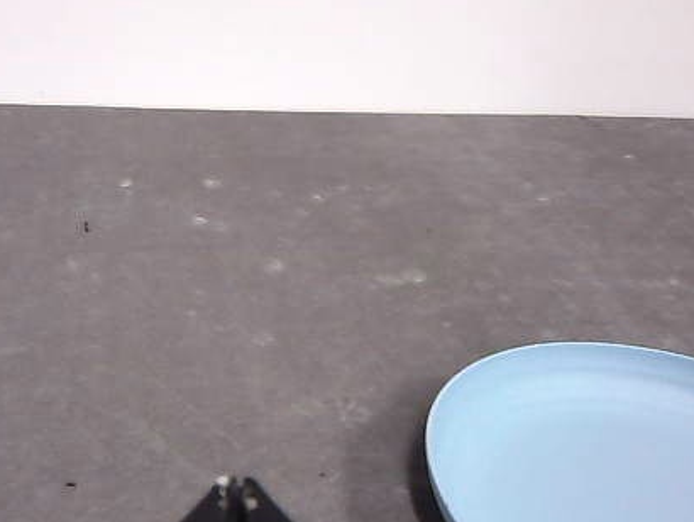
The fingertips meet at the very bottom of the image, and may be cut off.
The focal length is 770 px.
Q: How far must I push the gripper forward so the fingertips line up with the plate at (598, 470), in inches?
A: 6.7
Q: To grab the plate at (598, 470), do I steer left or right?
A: right
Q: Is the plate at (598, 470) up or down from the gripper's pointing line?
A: down
